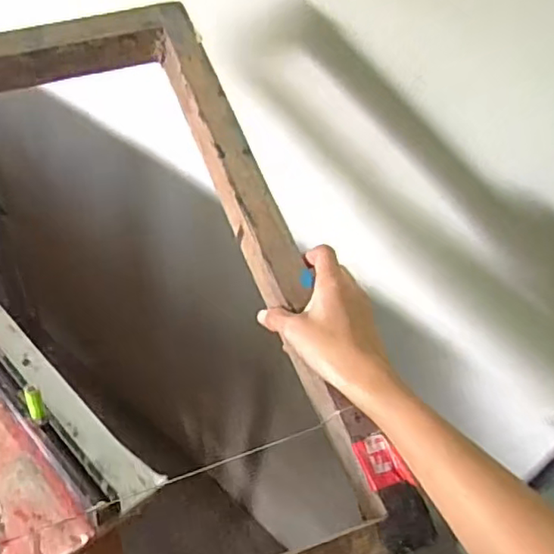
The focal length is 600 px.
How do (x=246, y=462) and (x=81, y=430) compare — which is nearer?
(x=81, y=430)

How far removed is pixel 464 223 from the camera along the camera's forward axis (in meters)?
0.69

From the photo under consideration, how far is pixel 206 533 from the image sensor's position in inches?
52.01

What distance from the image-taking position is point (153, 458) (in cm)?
148.2

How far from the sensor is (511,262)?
25.99 inches

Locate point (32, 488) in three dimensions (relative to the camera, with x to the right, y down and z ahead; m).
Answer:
(-0.223, 0.193, 0.497)

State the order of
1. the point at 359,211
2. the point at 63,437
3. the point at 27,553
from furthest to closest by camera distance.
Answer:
1. the point at 359,211
2. the point at 63,437
3. the point at 27,553

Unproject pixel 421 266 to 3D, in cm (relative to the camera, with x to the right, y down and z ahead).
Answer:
(16.2, -0.6, 74.7)

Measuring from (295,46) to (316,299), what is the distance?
1.261 ft

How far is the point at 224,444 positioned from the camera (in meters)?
1.28

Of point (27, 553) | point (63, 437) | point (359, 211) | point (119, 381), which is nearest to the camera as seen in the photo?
point (27, 553)

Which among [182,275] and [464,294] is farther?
[182,275]

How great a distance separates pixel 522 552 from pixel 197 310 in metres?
0.96

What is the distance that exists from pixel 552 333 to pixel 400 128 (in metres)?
0.27

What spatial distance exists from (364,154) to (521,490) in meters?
0.47

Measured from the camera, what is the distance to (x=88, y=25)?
54.6cm

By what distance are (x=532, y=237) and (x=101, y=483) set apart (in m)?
0.47

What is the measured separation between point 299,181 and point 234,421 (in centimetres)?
61.7

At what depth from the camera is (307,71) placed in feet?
2.38

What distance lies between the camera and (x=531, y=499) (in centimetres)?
34.3

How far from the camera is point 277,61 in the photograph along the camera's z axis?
738 mm

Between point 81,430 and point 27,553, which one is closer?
point 27,553

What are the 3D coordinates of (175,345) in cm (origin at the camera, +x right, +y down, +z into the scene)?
(-23.2, 15.8, 132.2)
